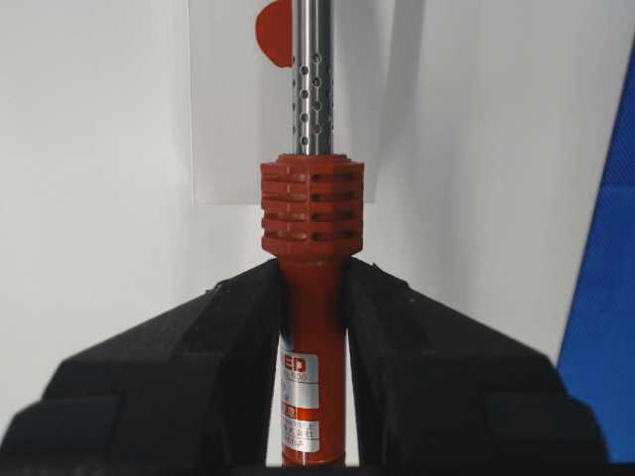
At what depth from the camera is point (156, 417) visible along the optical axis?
72 millimetres

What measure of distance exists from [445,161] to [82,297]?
0.130 meters

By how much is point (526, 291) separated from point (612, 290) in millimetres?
36

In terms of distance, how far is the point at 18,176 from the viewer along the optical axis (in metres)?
0.196

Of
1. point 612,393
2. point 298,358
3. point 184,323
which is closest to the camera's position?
point 184,323

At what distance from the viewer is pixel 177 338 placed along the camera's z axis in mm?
91

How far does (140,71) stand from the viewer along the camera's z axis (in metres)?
0.189

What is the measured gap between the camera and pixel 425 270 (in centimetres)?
22.9

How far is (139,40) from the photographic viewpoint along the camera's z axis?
18.5 centimetres

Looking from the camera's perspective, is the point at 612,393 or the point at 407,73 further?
the point at 612,393

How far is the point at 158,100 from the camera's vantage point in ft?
0.633

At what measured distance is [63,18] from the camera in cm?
17.9

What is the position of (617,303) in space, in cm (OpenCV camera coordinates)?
(11.8, 2.2, 24.9)

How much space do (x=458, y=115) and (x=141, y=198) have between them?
0.105m

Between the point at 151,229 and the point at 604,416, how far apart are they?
20.4 centimetres

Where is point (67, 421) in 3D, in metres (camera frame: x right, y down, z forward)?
(-0.027, 0.019, 0.071)

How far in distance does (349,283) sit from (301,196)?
22 mm

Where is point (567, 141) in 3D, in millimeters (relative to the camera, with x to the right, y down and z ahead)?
(85, -36, 217)

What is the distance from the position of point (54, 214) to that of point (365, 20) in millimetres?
113

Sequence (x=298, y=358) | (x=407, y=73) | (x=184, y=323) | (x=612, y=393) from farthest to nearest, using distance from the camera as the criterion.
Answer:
(x=612, y=393) → (x=407, y=73) → (x=298, y=358) → (x=184, y=323)

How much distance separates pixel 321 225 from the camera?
0.474 feet

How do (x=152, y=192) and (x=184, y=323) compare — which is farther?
(x=152, y=192)

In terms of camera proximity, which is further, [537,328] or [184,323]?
[537,328]
